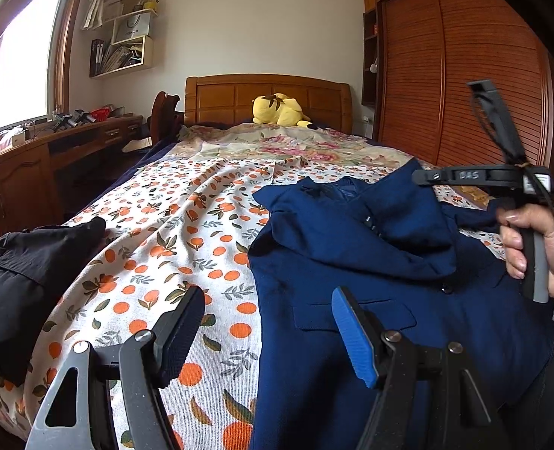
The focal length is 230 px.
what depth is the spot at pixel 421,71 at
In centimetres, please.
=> 101.6 cm.
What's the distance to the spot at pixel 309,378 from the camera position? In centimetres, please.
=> 12.7 cm.
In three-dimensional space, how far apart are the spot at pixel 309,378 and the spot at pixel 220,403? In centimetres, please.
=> 6.4 cm.
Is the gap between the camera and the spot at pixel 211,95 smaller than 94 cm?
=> No.
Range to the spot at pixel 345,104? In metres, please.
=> 1.838 m.
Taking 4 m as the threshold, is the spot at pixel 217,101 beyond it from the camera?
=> No.
